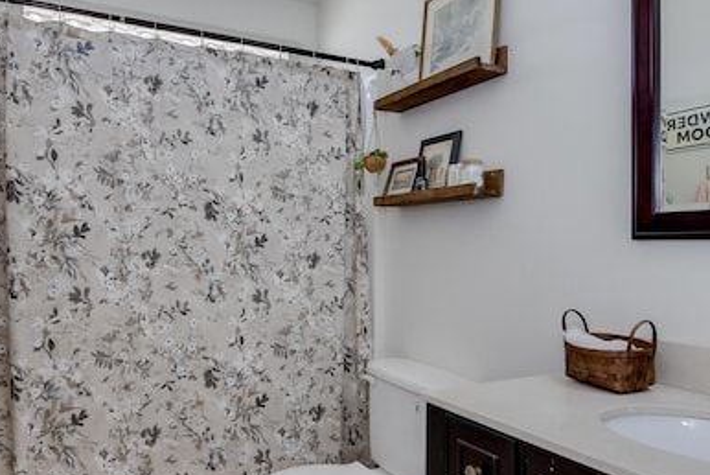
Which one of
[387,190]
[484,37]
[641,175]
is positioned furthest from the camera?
[387,190]

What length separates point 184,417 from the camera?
6.83 ft

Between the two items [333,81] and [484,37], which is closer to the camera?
[484,37]

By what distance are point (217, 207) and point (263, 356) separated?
60 centimetres

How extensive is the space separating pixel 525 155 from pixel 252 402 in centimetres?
136

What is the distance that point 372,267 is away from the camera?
8.09 feet

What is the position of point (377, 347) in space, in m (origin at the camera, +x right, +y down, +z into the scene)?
(0.10, 0.48, 2.46)

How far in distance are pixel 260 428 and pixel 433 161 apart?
1.22m

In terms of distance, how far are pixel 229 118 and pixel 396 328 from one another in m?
1.08

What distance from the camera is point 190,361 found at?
2.09 meters

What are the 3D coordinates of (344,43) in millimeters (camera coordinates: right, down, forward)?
(-48, -954, 2807)

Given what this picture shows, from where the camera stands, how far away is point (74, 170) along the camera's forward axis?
1.93 meters

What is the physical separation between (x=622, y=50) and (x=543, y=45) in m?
0.28

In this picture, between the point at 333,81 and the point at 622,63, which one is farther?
the point at 333,81

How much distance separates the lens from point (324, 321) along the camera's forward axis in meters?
2.32

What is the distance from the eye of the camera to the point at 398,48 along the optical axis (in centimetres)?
235

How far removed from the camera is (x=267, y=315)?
2.22 metres

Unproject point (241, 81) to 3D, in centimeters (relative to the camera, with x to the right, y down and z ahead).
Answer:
(-43, -60, 220)

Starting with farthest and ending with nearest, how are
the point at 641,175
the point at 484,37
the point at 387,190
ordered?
the point at 387,190
the point at 484,37
the point at 641,175

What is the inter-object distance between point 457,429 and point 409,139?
53.9 inches

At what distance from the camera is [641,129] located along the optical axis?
4.41ft

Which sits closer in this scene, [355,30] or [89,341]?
[89,341]

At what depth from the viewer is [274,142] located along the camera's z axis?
2245 millimetres
